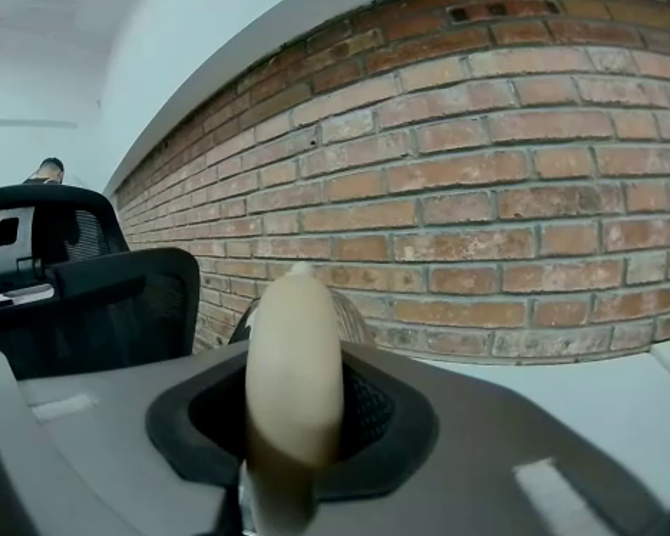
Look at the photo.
Prompt: Checking: how far is pixel [260, 288] from my camera right now (inches)?
Response: It's 22.6 inches away.

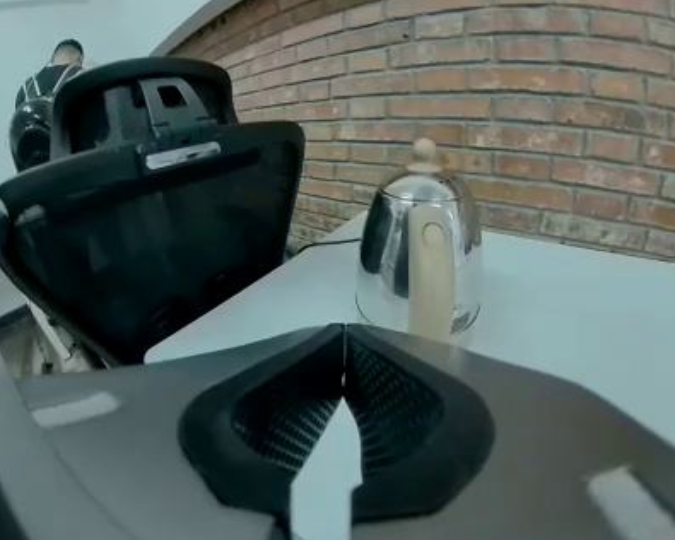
Prompt: Checking: how far is pixel [197, 303] from my camera right now (inches)?
Response: It's 18.0 inches away.

